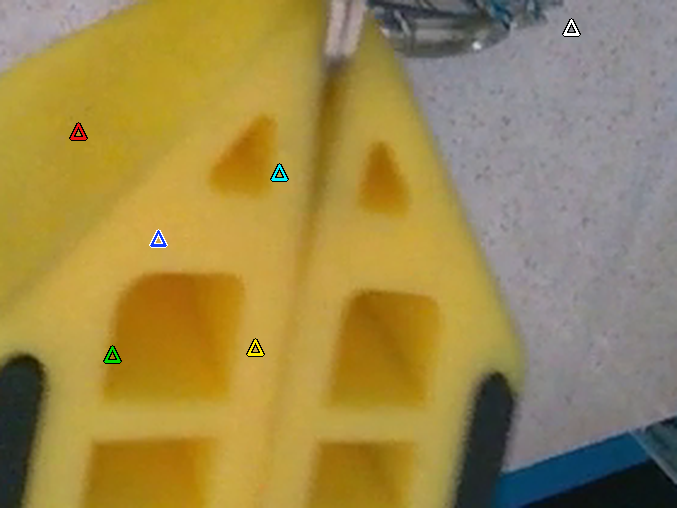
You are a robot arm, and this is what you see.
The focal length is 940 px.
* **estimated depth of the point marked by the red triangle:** 0.072 metres.
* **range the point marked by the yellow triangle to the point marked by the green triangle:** 0.011 metres.
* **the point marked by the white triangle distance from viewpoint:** 0.495 metres.
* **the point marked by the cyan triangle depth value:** 0.071 metres.
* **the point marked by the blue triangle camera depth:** 0.068 metres.
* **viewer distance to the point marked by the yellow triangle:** 0.074 metres.
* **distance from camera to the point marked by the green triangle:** 0.073 metres.
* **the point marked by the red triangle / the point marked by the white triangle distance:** 0.460 metres.
